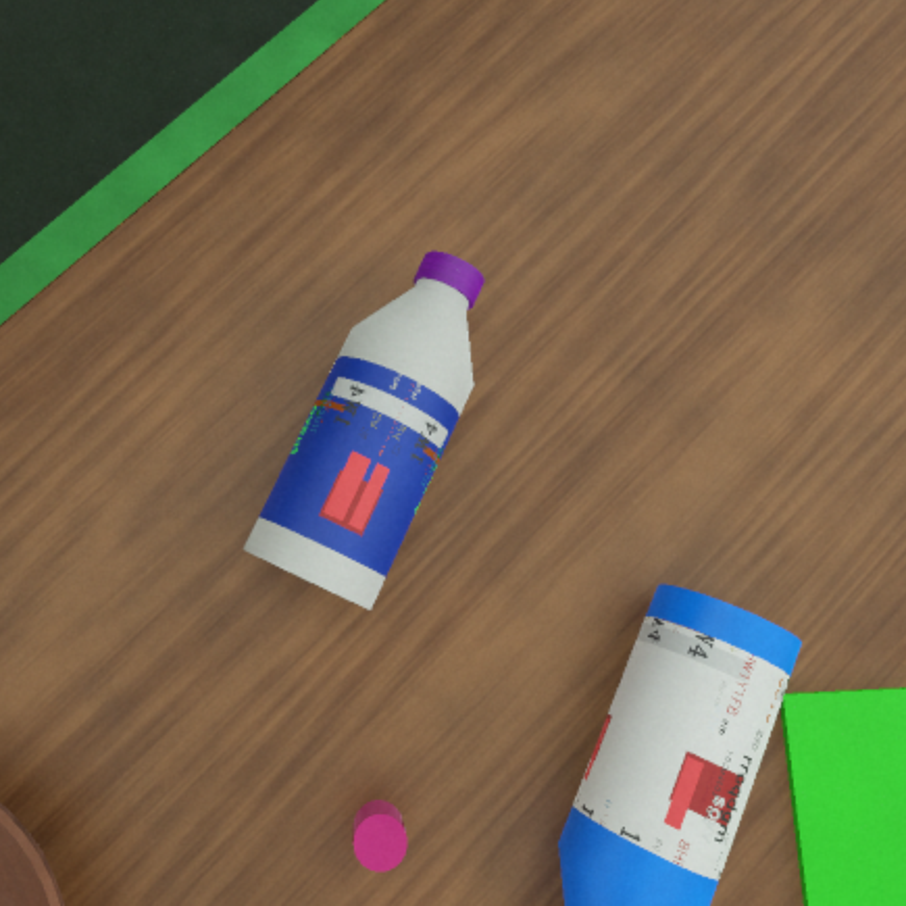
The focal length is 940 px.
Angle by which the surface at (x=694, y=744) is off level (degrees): 11
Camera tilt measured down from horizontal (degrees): 80
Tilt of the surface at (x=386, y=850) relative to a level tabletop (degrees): 0
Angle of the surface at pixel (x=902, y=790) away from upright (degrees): 90
